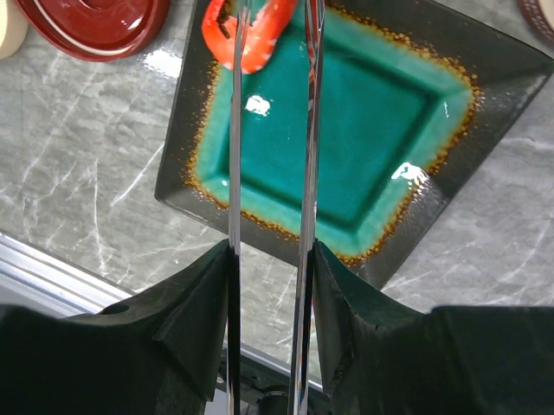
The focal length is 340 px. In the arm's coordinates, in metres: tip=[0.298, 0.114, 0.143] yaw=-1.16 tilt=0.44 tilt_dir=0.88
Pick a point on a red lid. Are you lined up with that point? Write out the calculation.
Red lid: at (95, 30)
Spot straight below the gripper: (314, 151)
Error right in the picture: about -0.162 m
Error up in the picture: about 0.085 m
Picture right, in the arm's axes = (cos(yaw), sin(yaw)) = (cos(-1.16), sin(-1.16)) = (0.399, -0.917)
Picture up, in the arm's axes = (-sin(yaw), cos(yaw)) = (0.917, 0.399)
Move = error right * picture right + error up * picture up = -0.162 * (0.399, -0.917) + 0.085 * (0.917, 0.399) = (0.013, 0.182) m
Target = tip + move = (0.298, 0.114) + (0.013, 0.182) = (0.311, 0.296) m
Distance to move = sqrt(0.013^2 + 0.182^2) = 0.182 m
Lined up (within 0.02 m)? 0.182 >= 0.02, so no
